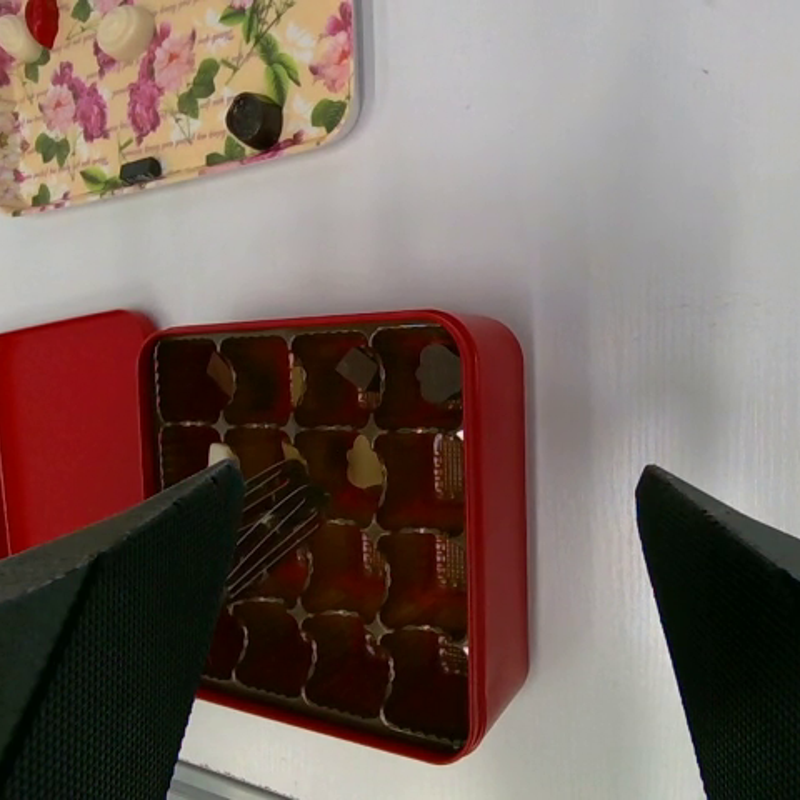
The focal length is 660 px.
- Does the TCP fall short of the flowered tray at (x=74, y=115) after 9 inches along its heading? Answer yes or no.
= yes
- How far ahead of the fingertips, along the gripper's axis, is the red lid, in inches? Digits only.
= 8.2
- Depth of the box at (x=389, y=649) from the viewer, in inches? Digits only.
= 11.2
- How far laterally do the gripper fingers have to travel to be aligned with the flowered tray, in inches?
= left 9.4
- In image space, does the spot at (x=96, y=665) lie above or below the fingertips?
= below
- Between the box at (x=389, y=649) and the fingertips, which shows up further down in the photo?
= the box at (x=389, y=649)
